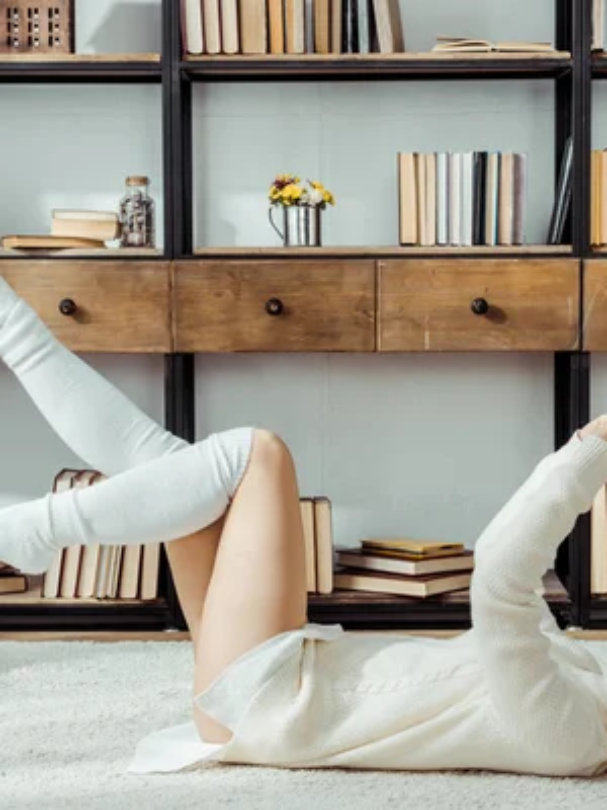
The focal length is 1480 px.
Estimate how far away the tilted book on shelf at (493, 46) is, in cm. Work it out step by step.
Edge pixels: (433, 45), (554, 47)
Physical size ≈ 27.4 cm
Size in the image = sqrt((554 - 433)^2 + (47 - 45)^2) = 121 px
Depth = focal length * physical size / size in the image = 1480 * 27.4 / 121 = 335.1 cm
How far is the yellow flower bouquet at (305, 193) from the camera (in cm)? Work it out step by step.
Edge pixels: (267, 195), (334, 197)
Physical size ≈ 15.5 cm
Size in the image = sqrt((334 - 267)^2 + (197 - 195)^2) = 67 px
Depth = focal length * physical size / size in the image = 1480 * 15.5 / 67 = 342.4 cm
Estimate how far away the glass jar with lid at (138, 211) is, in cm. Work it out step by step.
Edge pixels: (136, 175), (135, 247)
Physical size ≈ 16.9 cm
Size in the image = sqrt((136 - 135)^2 + (247 - 175)^2) = 72 px
Depth = focal length * physical size / size in the image = 1480 * 16.9 / 72 = 347.4 cm
